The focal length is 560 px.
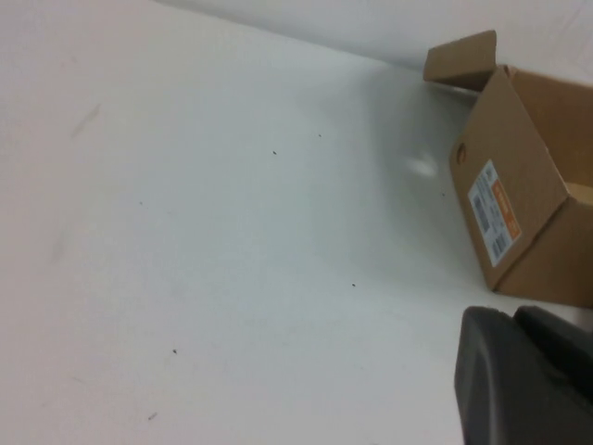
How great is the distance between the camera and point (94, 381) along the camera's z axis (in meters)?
0.389

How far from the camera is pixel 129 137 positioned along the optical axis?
567 mm

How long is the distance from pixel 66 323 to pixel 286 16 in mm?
532

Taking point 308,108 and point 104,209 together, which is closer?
point 104,209

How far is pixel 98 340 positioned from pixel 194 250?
0.113m

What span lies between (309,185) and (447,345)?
0.209 metres

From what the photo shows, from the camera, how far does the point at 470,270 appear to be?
0.546m

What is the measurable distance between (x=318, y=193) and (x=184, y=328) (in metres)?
0.212

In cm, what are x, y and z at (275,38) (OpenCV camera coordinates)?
(-2.4, -27.1, 77.8)

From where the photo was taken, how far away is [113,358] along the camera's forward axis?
40.4 centimetres

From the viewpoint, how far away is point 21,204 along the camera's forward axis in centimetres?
47.8

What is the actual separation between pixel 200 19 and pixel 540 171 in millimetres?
499

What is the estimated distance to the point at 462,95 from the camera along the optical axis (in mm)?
788

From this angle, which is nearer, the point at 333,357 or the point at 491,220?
the point at 333,357

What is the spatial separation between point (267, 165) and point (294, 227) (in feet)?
0.294

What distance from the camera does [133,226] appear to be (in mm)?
490

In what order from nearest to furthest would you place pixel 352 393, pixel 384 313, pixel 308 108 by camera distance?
pixel 352 393, pixel 384 313, pixel 308 108

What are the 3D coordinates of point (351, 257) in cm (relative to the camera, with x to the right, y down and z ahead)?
(5.4, 2.1, 52.2)

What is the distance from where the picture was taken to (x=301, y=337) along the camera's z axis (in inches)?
17.66

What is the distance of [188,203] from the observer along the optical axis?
52.3cm

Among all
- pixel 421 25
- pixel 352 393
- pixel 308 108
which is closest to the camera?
pixel 352 393

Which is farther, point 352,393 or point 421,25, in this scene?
point 421,25

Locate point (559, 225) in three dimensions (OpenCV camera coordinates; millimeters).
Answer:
(215, -8, 459)
